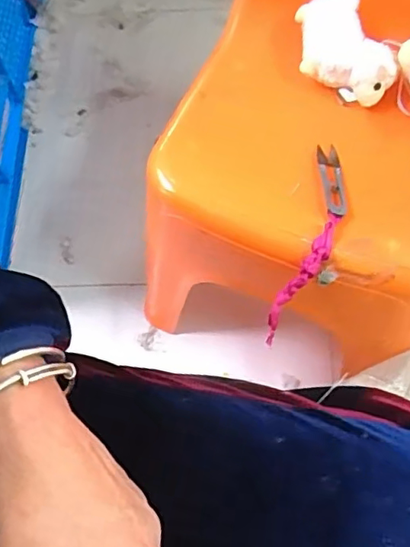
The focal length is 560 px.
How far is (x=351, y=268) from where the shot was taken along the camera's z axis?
1.644ft

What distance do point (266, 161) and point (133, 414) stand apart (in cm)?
32.7

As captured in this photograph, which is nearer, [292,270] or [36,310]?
[36,310]

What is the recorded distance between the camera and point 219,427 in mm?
324

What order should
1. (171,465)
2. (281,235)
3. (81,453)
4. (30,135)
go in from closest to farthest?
(81,453), (171,465), (281,235), (30,135)

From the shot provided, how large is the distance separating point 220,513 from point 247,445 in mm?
39

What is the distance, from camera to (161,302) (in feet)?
2.480

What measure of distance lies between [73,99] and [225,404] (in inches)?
32.61

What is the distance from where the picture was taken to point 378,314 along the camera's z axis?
0.550 m

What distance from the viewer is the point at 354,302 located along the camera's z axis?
54.0 cm

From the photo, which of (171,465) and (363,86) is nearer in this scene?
(171,465)

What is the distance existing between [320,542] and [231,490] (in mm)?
53

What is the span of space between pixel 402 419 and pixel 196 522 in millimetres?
138

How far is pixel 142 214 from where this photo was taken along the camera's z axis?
0.918 meters

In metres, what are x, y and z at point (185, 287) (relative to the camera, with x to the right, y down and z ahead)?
(-0.024, 0.017, 0.670)

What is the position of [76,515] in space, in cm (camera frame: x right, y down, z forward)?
(-5.9, 11.0, 25.2)

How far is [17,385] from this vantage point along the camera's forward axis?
0.266m

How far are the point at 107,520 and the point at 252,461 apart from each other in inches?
3.50

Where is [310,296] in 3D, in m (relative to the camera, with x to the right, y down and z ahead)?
(0.102, 0.022, 0.543)

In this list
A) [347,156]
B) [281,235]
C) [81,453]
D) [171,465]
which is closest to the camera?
[81,453]

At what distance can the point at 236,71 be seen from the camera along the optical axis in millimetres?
598

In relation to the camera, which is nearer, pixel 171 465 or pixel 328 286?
pixel 171 465

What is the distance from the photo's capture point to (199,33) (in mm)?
1089
